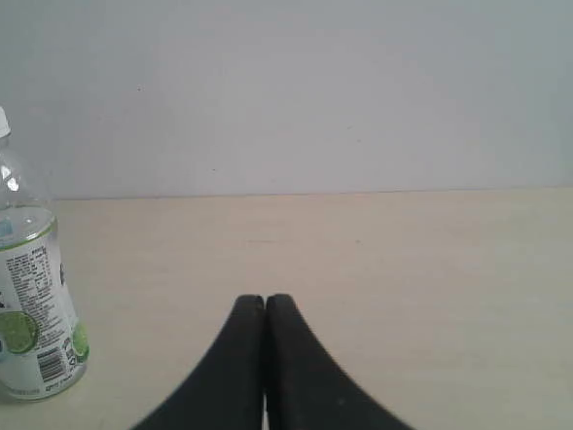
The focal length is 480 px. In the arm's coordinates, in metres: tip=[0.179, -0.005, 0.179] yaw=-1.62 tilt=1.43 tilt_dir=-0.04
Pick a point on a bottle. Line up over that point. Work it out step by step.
Bottle: at (17, 295)
Spot straight below the gripper: below the picture
Offset right in the picture ~ -0.169 m
Offset up in the picture ~ 0.165 m
Picture right, in the arm's axes = (cos(yaw), sin(yaw)) = (cos(-1.62), sin(-1.62)) = (-0.049, -0.999)
Picture up, in the arm's axes = (-sin(yaw), cos(yaw)) = (0.999, -0.049)
Move = offset right * picture right + offset up * picture up = -0.169 * (-0.049, -0.999) + 0.165 * (0.999, -0.049) = (0.173, 0.161) m
New position = tip + move = (0.179, -0.005) + (0.173, 0.161) = (0.352, 0.156) m
Distance to move = sqrt(0.173**2 + 0.161**2) = 0.236 m
Lined up before moving (within 0.02 m)? 0.236 >= 0.02, so no
